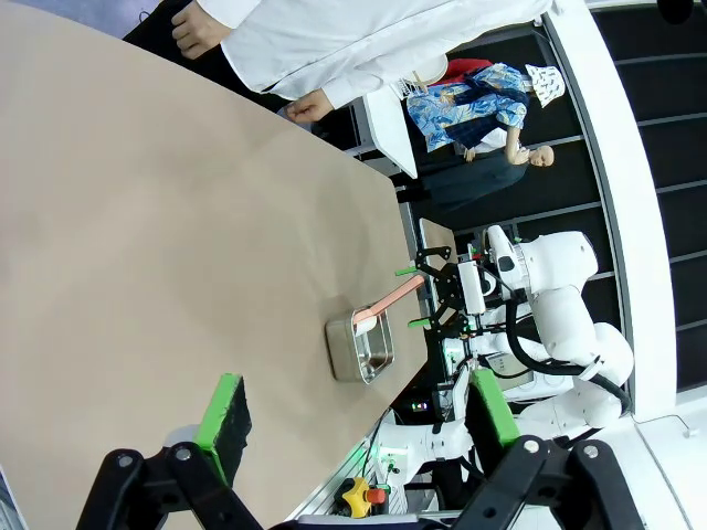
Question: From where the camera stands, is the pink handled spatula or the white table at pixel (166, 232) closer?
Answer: white table

